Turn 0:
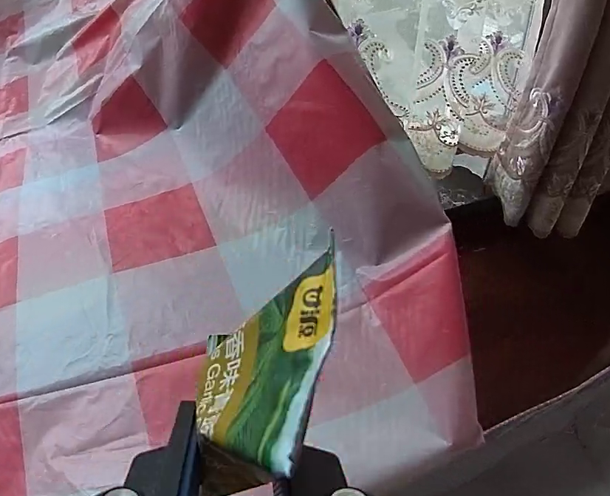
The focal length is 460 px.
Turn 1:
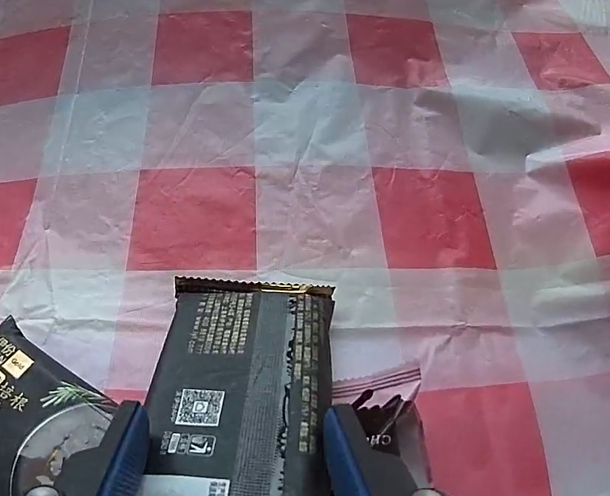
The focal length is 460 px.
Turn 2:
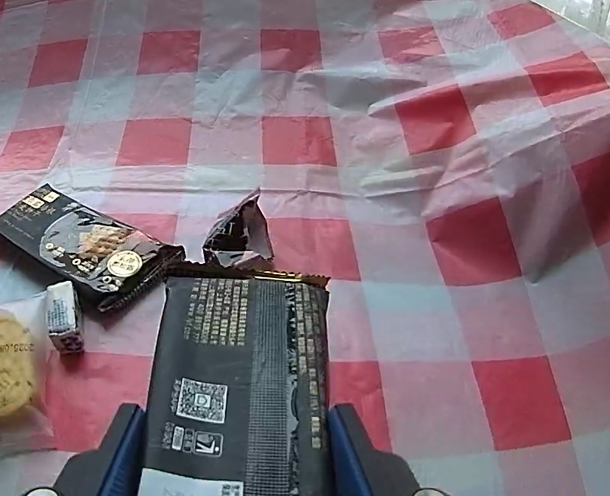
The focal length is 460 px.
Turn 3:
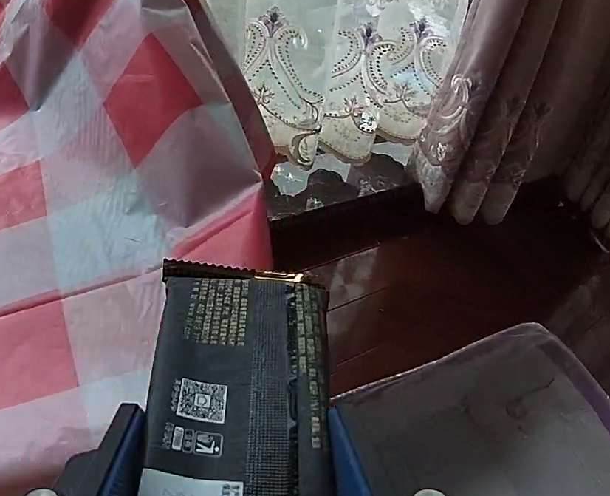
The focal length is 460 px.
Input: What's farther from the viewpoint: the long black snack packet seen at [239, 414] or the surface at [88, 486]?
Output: The long black snack packet seen at [239, 414] is the farther one.
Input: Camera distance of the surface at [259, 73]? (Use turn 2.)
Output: About 38cm from the camera.
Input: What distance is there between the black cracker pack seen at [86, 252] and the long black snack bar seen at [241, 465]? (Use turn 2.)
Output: 18cm or so.
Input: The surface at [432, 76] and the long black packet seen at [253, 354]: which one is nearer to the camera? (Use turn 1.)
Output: The long black packet seen at [253, 354] is closer.
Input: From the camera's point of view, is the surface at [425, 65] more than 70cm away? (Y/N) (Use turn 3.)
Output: Y.
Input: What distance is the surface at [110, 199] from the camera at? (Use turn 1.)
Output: Somewhere near 20cm.
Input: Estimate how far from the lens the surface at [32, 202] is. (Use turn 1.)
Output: Looks like 20cm.
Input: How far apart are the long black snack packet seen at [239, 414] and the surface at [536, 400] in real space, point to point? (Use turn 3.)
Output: Approximately 25cm.
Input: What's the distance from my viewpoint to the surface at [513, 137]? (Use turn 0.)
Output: It's roughly 100cm from the lens.
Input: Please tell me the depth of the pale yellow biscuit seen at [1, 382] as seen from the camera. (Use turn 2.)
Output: Around 17cm.
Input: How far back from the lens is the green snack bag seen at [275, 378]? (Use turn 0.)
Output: The depth is 9cm.
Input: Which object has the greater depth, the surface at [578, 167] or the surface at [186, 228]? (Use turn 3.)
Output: That's the surface at [578, 167].
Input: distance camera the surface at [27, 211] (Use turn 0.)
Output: Its depth is about 25cm.
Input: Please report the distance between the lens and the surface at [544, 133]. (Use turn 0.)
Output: 89cm.
